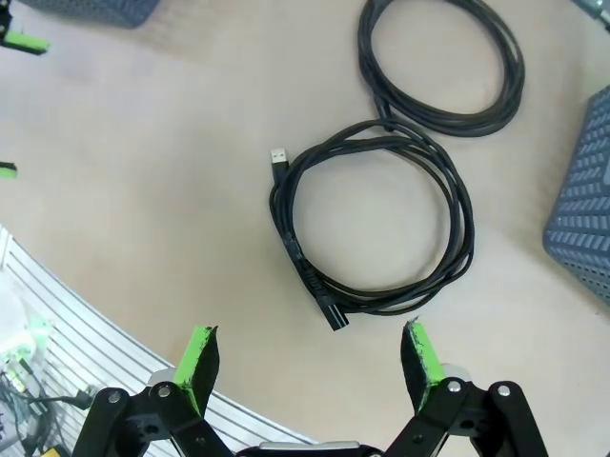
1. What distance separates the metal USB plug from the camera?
298 mm
